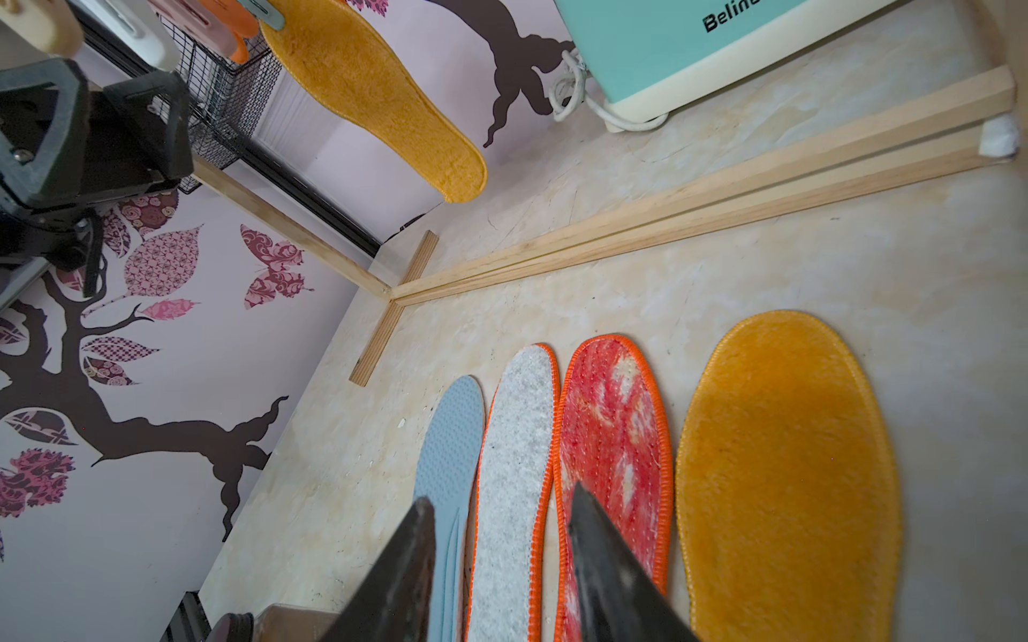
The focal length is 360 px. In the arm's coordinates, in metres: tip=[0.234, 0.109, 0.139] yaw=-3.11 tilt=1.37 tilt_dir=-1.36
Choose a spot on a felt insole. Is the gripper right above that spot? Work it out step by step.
Felt insole: at (787, 493)
Going straight down, the gripper lands at: (690, 604)
Gap right in the picture ≈ 0.054 m
Gap up in the picture ≈ 0.028 m
Picture right, in the arm's axes = (cos(yaw), sin(yaw)) = (cos(-3.11), sin(-3.11)) = (-1.000, -0.032)
Picture up, in the arm's axes = (-sin(yaw), cos(yaw)) = (0.032, -1.000)
Move = gap right * picture right + gap up * picture up = 0.054 * (-1.000, -0.032) + 0.028 * (0.032, -1.000) = (-0.053, -0.030) m
New position = tip + move = (0.234, 0.109) + (-0.053, -0.030) = (0.181, 0.079) m
Length of the move = sqrt((-0.053)^2 + (-0.030)^2) = 0.061 m
Lined up (within 0.02 m)? 0.061 >= 0.02, so no
